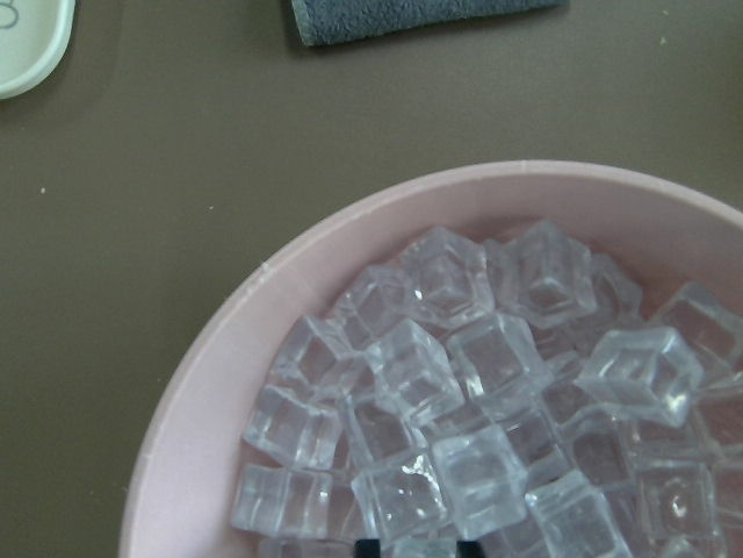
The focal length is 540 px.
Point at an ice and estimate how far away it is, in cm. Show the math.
Location: (481, 470)
Endpoints: (470, 434), (498, 525)
Span in the image = sqrt((498 - 470)^2 + (525 - 434)^2) = 95 px
Actual span: about 2.7 cm
Depth = focal length * actual span / span in the image = 540 * 2.7 / 95 = 15.3 cm
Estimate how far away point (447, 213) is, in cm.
14.7
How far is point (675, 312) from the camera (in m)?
0.157
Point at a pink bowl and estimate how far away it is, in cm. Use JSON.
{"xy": [669, 233], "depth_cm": 13.9}
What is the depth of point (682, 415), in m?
0.156
